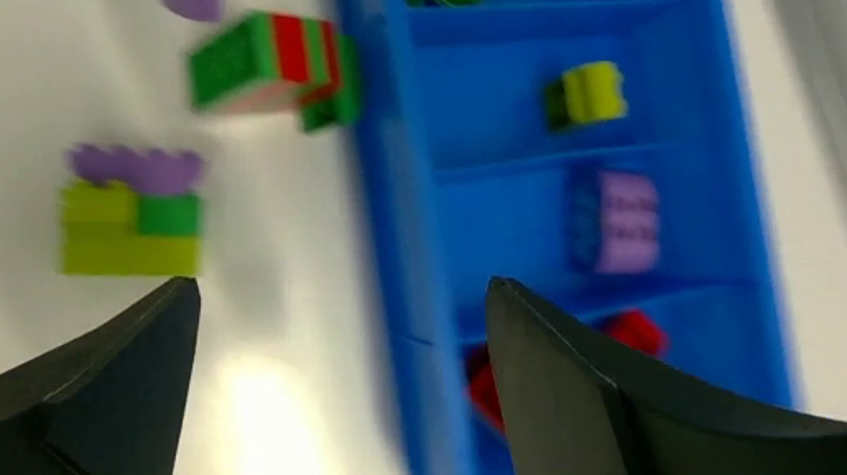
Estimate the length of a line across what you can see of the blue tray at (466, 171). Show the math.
Real size ≈ 20.5 cm
Edges: (367, 193), (746, 132)
Size in pixels = √((746 − 367)² + (193 − 132)²) = 384 px
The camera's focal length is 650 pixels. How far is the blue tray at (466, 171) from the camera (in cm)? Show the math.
Distance = focal length × real size / size in pixels = 650 × 20.5 / 384 = 34.7 cm
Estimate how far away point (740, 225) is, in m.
0.35
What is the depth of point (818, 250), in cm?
45.7
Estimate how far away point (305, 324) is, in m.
0.35
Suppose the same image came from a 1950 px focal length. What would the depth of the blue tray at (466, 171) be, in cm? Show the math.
Distance = focal length × real size / size in pixels = 1950 × 20.5 / 384 = 104.1 cm
